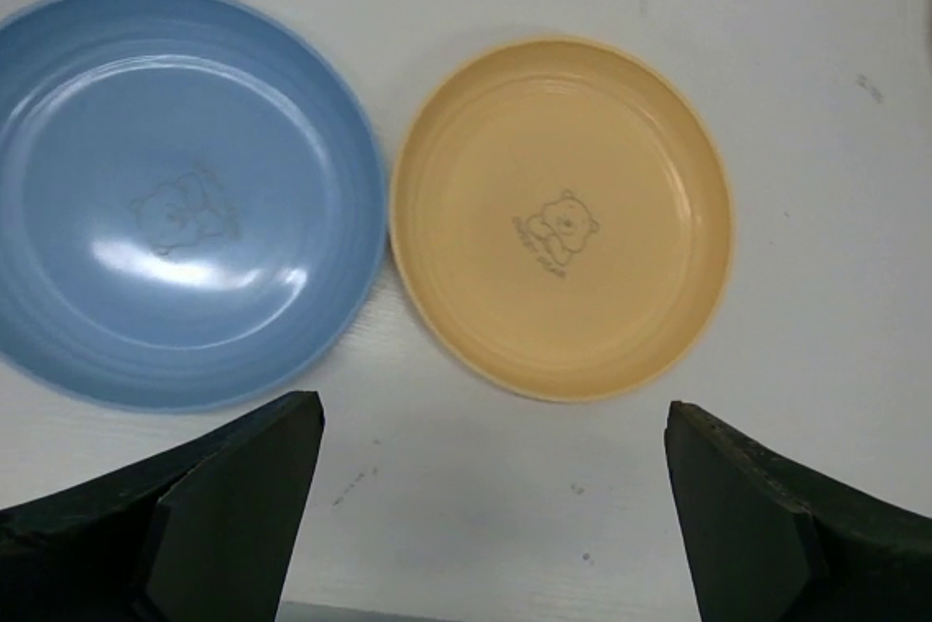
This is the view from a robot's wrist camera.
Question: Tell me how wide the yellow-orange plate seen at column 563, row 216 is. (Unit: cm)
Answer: Maybe 19.5cm.

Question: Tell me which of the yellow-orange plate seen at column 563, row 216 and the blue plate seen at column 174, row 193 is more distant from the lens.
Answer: It would be the yellow-orange plate.

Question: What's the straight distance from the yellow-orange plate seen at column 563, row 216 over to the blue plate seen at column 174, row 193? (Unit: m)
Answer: About 0.202m, straight-line.

